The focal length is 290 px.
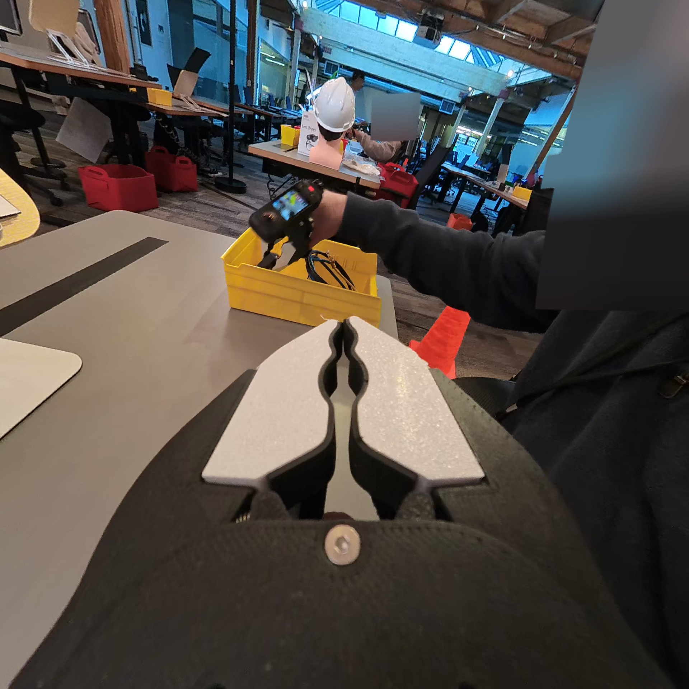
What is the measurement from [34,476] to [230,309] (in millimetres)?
343

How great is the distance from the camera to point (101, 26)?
9.888 ft

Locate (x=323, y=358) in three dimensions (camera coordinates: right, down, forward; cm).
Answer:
(-0.7, 0.5, 9.9)

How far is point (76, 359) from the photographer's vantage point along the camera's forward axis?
379mm

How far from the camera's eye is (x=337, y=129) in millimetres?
1490

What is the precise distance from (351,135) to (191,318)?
2.49 metres

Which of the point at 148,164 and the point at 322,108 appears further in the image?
the point at 148,164

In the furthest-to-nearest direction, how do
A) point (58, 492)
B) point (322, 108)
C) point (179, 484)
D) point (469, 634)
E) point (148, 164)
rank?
point (148, 164) > point (322, 108) > point (58, 492) > point (179, 484) > point (469, 634)

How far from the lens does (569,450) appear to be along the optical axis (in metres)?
0.27

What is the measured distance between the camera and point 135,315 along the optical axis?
1.553 feet

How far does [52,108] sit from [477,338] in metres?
6.62

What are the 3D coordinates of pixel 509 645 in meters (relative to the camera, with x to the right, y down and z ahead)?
(0.022, 0.041, 0.039)

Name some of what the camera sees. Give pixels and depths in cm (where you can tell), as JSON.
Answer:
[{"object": "grey table", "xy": [130, 335], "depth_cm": 43.9}, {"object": "orange cone", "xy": [444, 339], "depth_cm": 155.8}, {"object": "dark strip", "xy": [74, 280], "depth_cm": 50.6}, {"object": "cords", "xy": [328, 266]}, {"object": "yellow bin", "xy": [298, 294], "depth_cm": 51.2}]

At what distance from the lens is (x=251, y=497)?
60 millimetres

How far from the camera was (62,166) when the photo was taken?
273.4 cm

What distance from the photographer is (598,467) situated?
0.780 feet

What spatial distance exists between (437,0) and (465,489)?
25.782 feet
